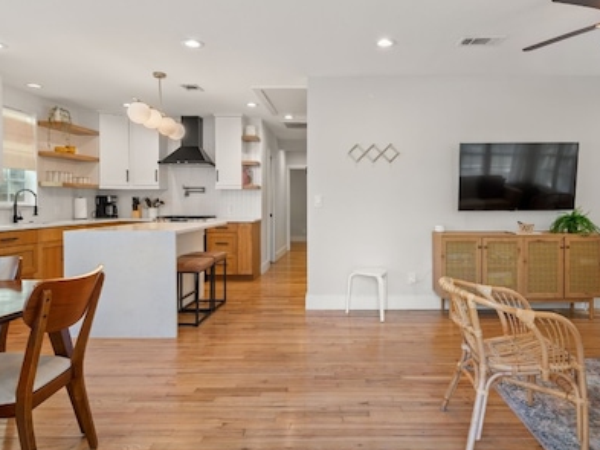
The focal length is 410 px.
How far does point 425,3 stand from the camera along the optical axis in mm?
2599

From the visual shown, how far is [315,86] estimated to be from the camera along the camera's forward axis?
4314 mm

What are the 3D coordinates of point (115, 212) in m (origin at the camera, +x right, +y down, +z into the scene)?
(-2.88, -0.21, 6.81)

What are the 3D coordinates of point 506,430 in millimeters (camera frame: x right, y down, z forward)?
(1049, 1038, 2013)

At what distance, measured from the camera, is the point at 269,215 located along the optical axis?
7.41 metres

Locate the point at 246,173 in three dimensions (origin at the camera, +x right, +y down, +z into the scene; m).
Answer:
(-0.81, -0.84, 6.65)

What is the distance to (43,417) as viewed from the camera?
7.84 feet

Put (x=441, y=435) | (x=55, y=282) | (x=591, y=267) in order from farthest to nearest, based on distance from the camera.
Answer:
(x=591, y=267) > (x=441, y=435) > (x=55, y=282)

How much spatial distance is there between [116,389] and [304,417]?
1226 mm

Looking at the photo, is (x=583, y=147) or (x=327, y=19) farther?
(x=583, y=147)

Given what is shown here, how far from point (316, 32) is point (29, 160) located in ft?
13.8

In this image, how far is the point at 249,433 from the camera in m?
2.12

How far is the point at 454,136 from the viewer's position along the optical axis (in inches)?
166

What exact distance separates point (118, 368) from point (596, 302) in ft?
15.3

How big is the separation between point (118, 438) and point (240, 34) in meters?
2.80

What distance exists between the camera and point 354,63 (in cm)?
383

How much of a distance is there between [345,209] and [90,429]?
2.98 metres

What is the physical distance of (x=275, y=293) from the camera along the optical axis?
17.3 feet

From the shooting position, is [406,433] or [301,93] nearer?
[406,433]

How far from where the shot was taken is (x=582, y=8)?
2538 mm

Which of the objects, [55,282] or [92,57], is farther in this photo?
[92,57]

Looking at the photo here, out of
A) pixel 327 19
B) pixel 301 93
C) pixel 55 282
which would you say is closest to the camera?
pixel 55 282

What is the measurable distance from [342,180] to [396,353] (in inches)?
76.3
